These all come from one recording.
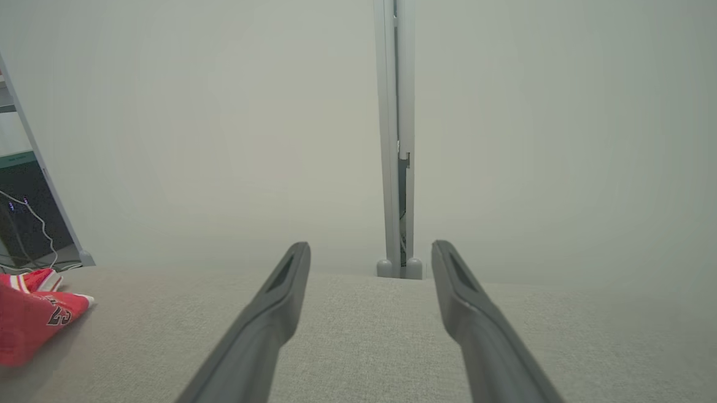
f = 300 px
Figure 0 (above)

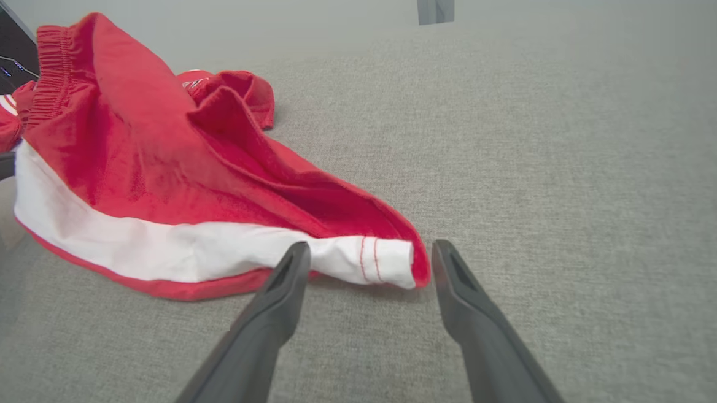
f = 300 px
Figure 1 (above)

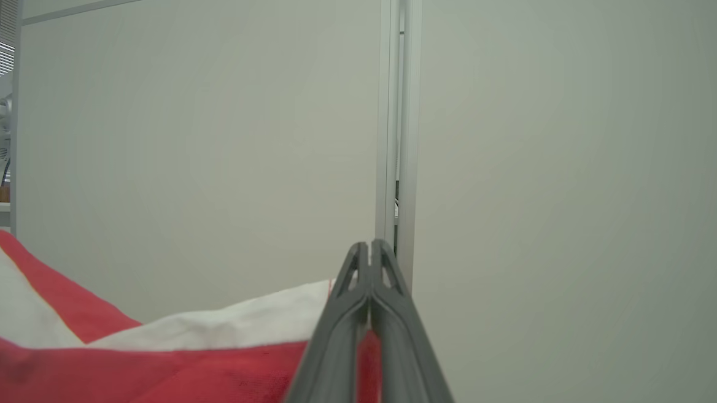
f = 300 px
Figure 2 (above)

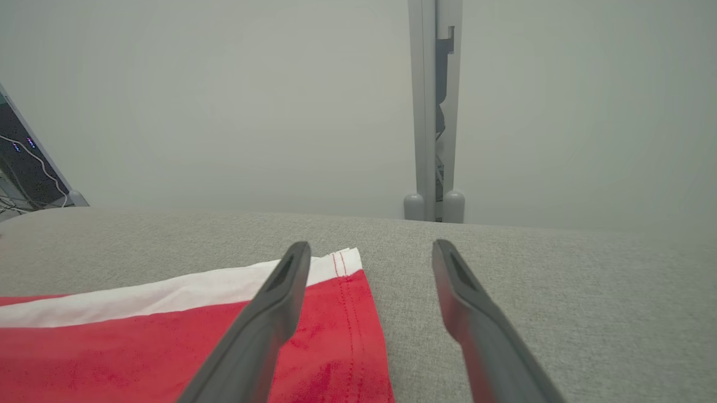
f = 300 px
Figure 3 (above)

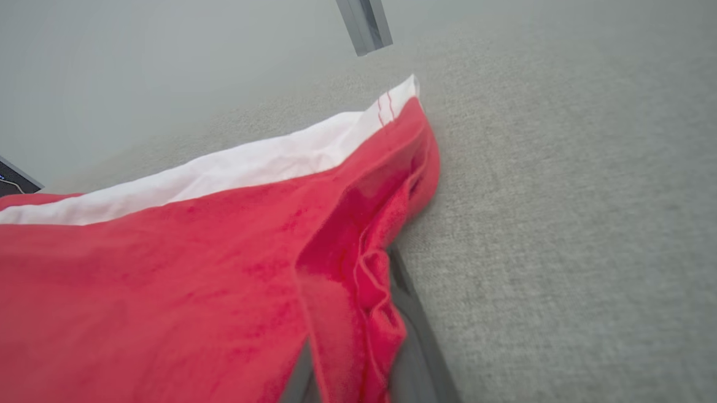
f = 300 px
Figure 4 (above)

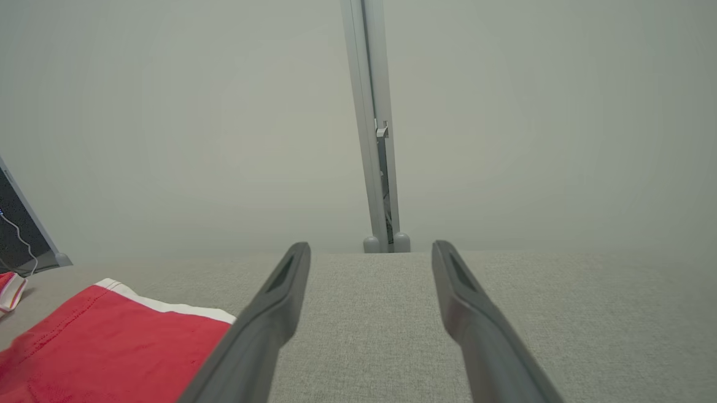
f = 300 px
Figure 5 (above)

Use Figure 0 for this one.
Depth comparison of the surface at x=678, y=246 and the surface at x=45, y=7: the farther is the surface at x=45, y=7.
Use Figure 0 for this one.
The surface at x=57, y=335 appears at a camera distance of 35.9 cm.
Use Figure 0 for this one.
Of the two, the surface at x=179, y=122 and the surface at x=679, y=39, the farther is the surface at x=179, y=122.
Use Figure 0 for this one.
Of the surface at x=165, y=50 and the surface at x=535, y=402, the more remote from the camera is the surface at x=165, y=50.
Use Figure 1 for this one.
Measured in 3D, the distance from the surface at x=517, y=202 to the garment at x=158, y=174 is 18.2 cm.
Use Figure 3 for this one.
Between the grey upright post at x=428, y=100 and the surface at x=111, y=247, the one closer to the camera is the surface at x=111, y=247.
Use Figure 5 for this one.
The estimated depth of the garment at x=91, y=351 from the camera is 22.2 cm.
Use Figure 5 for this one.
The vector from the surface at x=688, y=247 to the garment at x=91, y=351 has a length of 101.0 cm.
